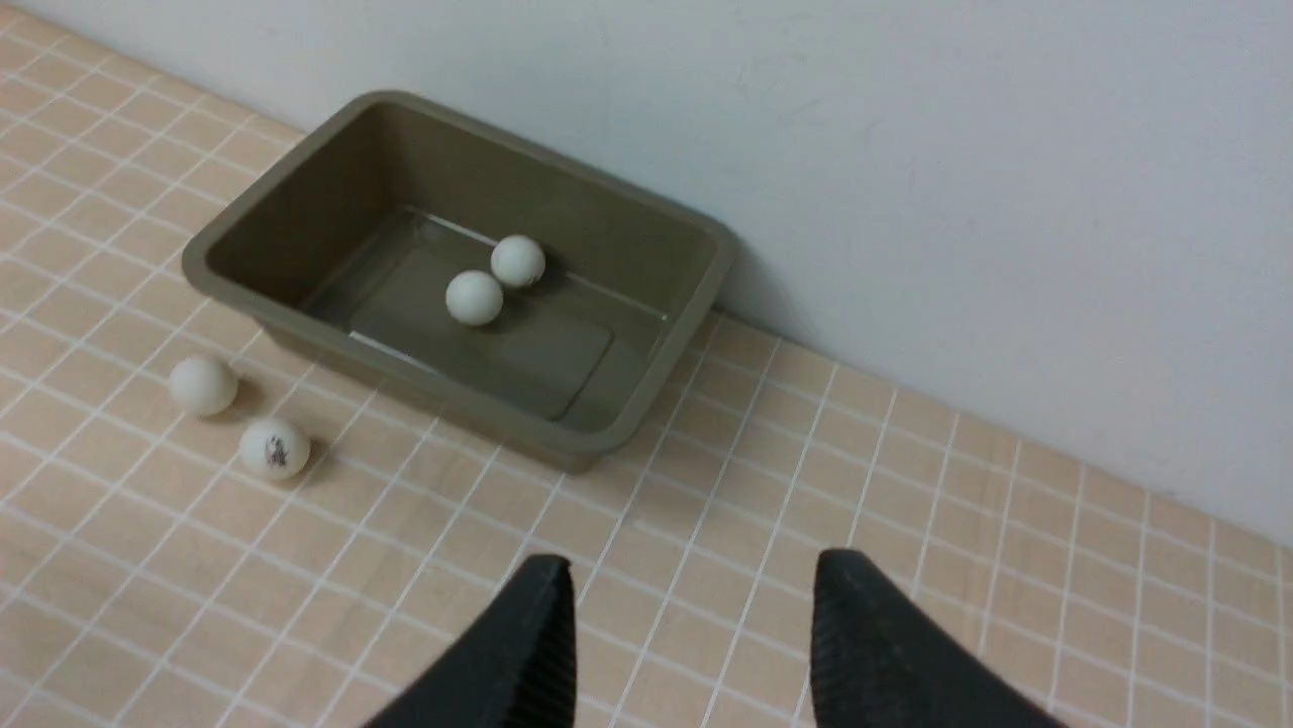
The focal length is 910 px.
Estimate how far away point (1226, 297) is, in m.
0.534
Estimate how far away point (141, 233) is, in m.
0.680
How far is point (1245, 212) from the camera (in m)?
0.491
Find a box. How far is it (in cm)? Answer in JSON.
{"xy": [595, 440], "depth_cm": 52.3}
